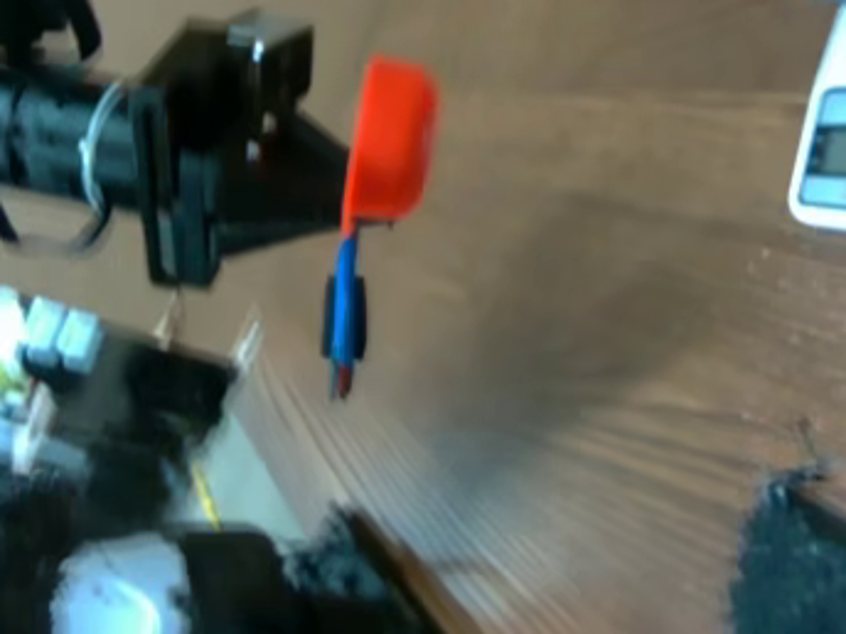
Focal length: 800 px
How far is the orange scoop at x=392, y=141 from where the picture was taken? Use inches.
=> The orange scoop at x=392, y=141 has a depth from the camera of 11.8 inches.
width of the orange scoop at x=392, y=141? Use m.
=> Width-wise, the orange scoop at x=392, y=141 comes in at 0.031 metres.
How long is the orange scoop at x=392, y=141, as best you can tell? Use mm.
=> Physically, the orange scoop at x=392, y=141 is about 61 millimetres in length.
